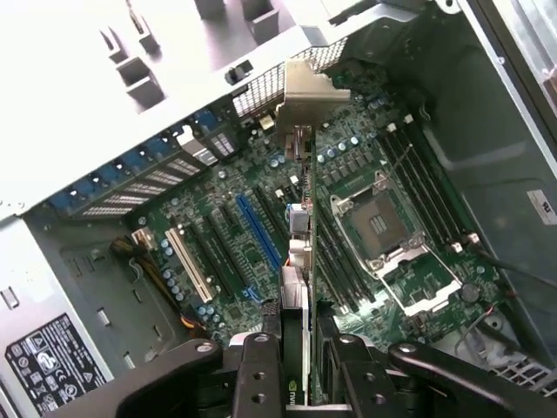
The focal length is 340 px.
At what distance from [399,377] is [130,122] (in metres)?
0.210

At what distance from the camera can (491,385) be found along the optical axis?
8.2cm

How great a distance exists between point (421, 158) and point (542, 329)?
219 mm

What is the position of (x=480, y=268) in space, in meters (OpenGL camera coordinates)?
(0.222, -0.061, -0.372)

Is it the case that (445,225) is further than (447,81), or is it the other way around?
(445,225)

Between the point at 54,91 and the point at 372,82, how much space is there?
36.0 cm

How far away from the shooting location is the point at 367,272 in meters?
0.372

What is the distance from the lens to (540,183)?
0.826 ft

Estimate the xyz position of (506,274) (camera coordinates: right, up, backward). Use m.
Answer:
(0.247, -0.066, -0.364)

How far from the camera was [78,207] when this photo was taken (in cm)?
26.5

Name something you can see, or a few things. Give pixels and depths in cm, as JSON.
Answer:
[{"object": "green board", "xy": [348, 165], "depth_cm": 36.7}, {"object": "thin black fan card", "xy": [298, 288], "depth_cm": 14.4}]

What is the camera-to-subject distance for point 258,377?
8.5 centimetres

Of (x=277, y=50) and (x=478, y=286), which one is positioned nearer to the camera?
(x=277, y=50)

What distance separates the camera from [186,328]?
14.66 inches

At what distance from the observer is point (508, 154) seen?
10.58 inches

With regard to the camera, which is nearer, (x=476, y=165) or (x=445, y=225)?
(x=476, y=165)

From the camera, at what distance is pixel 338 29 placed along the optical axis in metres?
0.239

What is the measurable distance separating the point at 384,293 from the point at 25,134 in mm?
442
